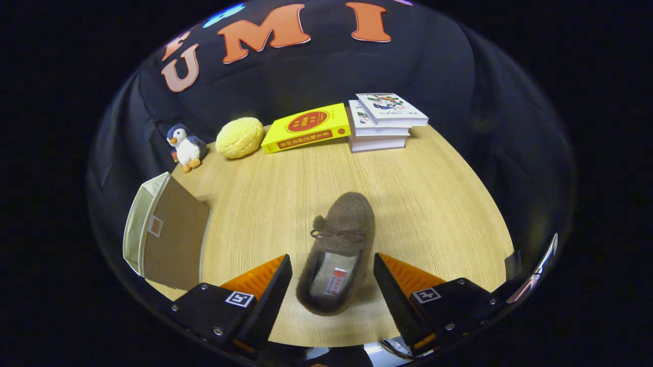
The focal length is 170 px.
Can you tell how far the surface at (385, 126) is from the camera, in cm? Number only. 37.9
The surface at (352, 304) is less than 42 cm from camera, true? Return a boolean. true
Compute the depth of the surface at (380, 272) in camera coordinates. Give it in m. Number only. 0.119
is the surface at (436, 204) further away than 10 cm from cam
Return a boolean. true
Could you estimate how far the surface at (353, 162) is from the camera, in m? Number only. 0.398
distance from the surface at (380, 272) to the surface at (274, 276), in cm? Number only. 8.5
